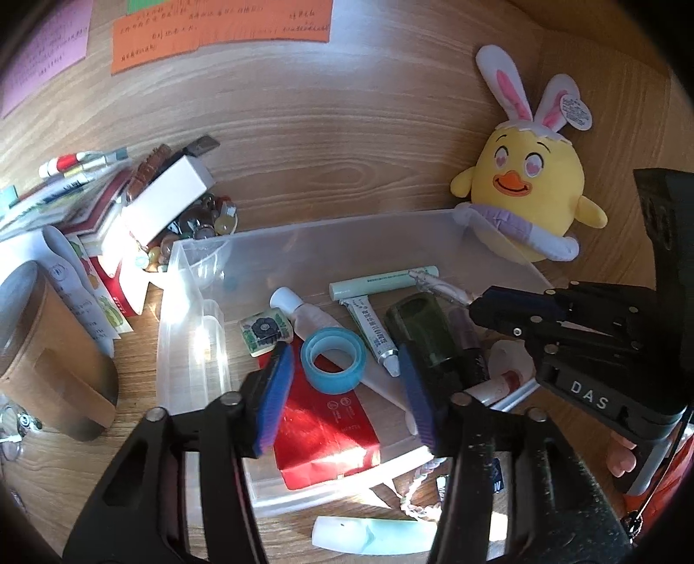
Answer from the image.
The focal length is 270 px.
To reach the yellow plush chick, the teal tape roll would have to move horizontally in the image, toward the right.
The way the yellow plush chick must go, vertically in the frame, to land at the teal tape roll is down.
